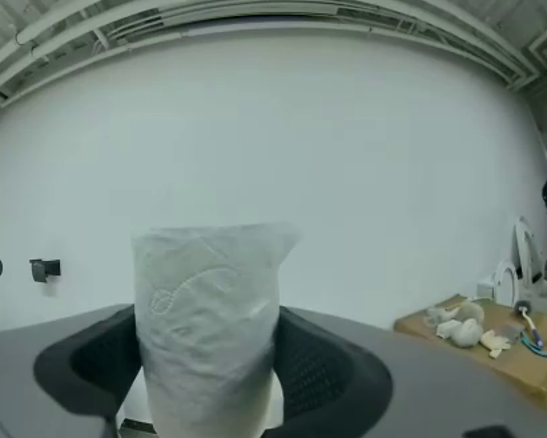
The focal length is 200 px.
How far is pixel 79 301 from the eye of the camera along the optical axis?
0.75m

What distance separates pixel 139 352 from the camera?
6.8 cm

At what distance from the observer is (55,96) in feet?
2.45

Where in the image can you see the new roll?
[205,330]

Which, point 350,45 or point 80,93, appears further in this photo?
point 350,45

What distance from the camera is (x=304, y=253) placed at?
39.63 inches

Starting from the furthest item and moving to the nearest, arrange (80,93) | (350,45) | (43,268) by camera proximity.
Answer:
(350,45), (80,93), (43,268)

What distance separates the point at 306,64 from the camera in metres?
1.10

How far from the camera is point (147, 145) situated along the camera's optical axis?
2.898 feet

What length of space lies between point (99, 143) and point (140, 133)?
28.2cm

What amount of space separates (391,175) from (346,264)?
0.57 meters

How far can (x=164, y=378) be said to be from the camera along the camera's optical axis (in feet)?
0.21

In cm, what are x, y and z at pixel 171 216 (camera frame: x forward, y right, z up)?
(88.2, -48.9, 0.8)

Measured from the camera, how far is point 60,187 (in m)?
0.76

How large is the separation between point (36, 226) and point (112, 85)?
1075 mm

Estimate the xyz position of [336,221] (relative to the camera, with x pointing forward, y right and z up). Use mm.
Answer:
(1049, 318, -15)

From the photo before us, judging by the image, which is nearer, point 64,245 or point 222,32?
point 64,245

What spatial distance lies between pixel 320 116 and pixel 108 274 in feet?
4.77
